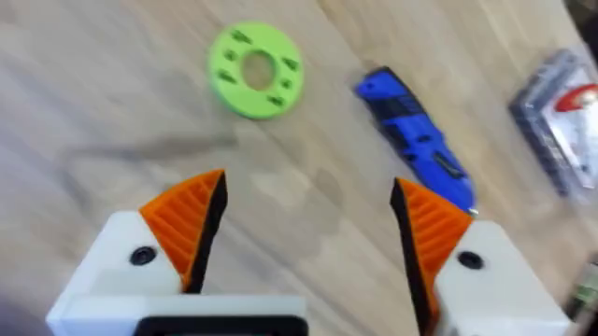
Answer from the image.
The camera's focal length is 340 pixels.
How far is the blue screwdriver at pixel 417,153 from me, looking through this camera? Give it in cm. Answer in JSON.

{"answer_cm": 38}

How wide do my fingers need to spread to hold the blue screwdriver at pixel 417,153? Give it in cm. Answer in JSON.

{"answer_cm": 5}

